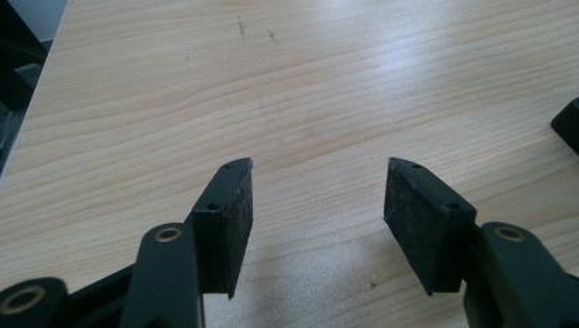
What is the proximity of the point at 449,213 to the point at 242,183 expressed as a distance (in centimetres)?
5.5

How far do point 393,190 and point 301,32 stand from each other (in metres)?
0.167

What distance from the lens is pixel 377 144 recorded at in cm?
15.5

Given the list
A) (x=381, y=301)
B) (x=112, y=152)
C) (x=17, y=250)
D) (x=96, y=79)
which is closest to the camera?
(x=381, y=301)

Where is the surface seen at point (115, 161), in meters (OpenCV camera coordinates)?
(-0.097, -0.001, 0.163)

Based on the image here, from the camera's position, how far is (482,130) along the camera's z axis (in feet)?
0.508

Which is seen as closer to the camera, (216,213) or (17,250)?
(216,213)

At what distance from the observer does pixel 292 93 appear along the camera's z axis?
0.183 m

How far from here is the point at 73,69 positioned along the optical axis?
8.55 inches

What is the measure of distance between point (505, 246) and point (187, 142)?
150 millimetres

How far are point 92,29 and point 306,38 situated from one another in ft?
0.601

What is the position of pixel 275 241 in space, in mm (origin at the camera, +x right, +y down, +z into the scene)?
(-7, 34, 130)

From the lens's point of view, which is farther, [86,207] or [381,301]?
[86,207]

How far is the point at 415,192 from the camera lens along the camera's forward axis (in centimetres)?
8.1

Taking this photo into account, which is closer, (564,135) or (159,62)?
(564,135)

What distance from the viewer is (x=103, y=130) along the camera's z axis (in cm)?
17.8

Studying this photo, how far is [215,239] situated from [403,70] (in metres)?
0.166

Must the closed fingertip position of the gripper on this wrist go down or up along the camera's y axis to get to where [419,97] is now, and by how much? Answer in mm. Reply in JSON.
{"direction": "up", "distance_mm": 46}

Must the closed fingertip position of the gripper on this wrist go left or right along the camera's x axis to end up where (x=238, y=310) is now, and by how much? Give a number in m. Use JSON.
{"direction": "left", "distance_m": 0.030}

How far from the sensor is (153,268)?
57 mm

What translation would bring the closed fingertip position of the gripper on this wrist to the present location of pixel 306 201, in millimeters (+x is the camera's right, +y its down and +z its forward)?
(-2, 10, 26)

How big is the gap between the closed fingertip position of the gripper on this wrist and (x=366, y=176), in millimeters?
42

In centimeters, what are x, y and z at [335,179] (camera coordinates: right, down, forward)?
(2.2, 0.8, 14.5)

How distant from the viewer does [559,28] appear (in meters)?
0.200

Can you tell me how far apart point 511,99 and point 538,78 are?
0.087ft

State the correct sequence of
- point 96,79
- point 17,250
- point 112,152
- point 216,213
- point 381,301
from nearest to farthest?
point 216,213 < point 381,301 < point 17,250 < point 112,152 < point 96,79

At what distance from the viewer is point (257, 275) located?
0.122 metres
